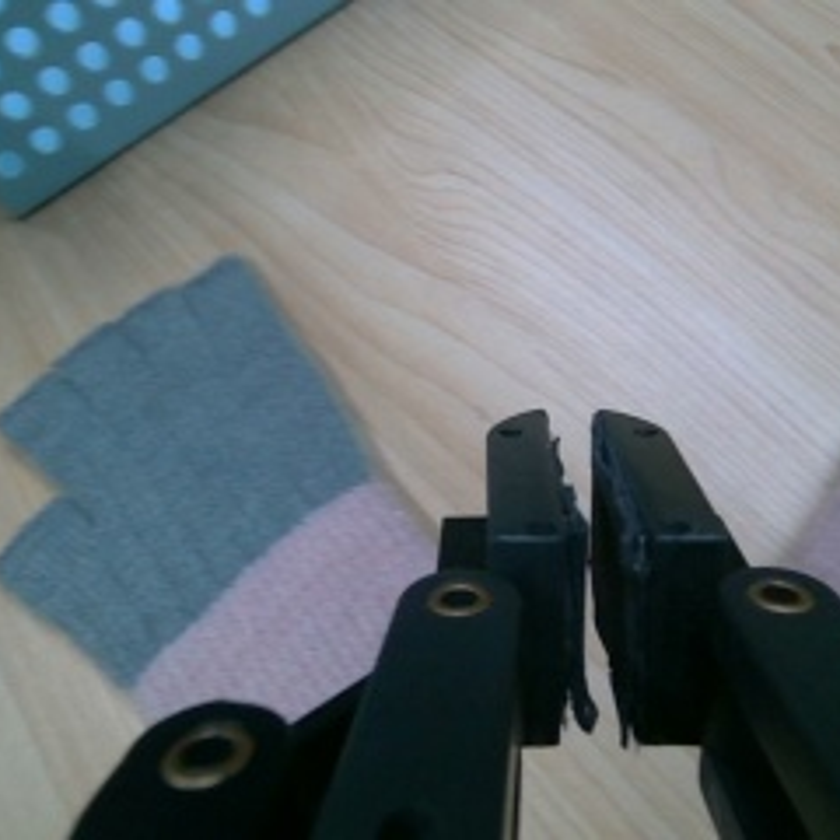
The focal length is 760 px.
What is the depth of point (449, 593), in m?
0.071
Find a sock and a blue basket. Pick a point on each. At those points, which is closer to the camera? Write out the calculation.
Sock: at (222, 519), depth ≈ 21.3 cm
Blue basket: at (26, 82), depth ≈ 24.4 cm
Compare the depths: 21.3 < 24.4
Answer: sock
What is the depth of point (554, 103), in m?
0.274
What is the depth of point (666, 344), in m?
0.230
